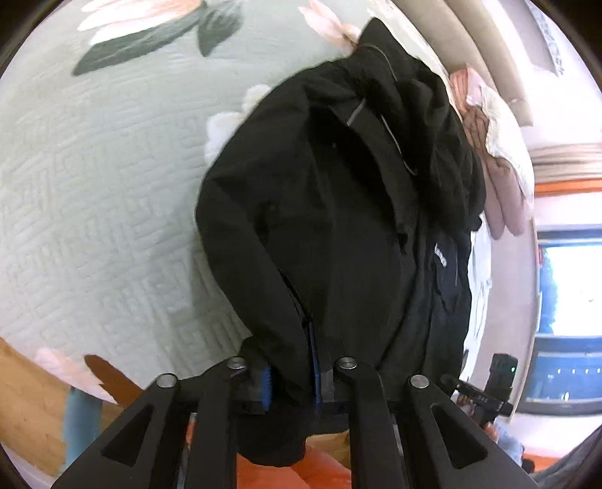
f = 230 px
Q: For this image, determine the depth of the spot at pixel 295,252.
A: 6.8 in
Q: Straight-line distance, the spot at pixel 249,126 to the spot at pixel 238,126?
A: 0.4 in
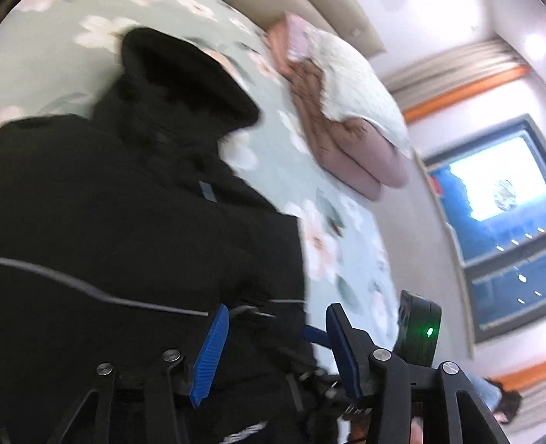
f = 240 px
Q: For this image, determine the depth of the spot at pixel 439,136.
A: 60.8 in
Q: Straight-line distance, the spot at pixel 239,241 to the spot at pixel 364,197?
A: 36.8 in
